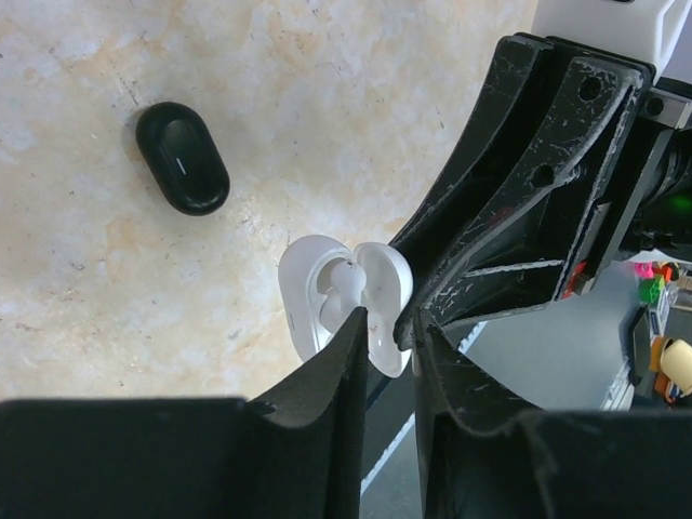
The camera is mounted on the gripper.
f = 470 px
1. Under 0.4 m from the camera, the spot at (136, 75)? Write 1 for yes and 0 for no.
1
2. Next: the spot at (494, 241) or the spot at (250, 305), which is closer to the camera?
the spot at (494, 241)
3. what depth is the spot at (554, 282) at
about 0.188 m
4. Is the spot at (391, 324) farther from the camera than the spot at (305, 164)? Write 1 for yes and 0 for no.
0
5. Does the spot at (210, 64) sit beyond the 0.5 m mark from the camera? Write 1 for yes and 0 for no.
0
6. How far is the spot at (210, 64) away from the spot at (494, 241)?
about 0.219 m
